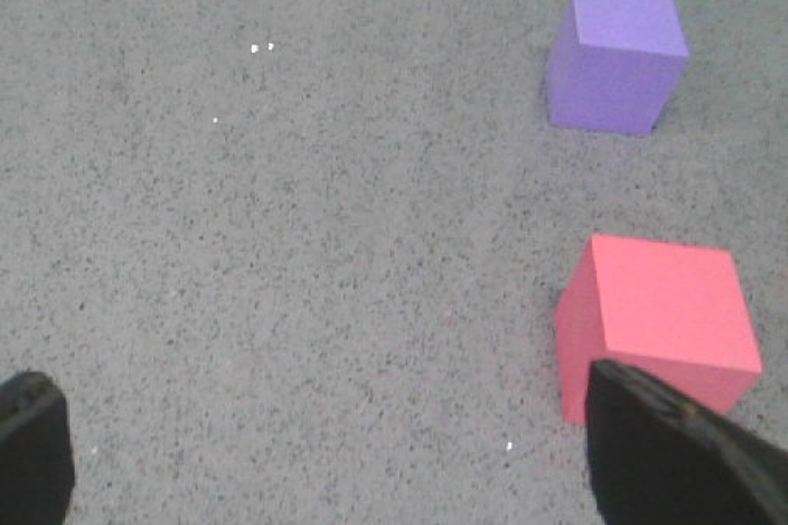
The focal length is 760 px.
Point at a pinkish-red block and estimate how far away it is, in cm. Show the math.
Position in the image: (659, 308)
Edge pixels: (557, 331), (748, 317)
Size in the image = √((748 - 557)² + (331 - 317)²) = 192 px
Physical size ≈ 7.9 cm
Distance = focal length × physical size / size in the image = 760 × 7.9 / 192 = 31.3 cm
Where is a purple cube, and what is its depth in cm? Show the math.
Position in the image: (619, 59)
Edge pixels: (550, 53), (683, 69)
Size in the image = √((683 - 550)² + (69 - 53)²) = 134 px
Physical size ≈ 8.0 cm
Distance = focal length × physical size / size in the image = 760 × 8.0 / 134 = 45.4 cm
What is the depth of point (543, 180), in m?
0.436
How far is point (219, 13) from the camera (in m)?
0.529
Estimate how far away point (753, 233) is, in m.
0.417
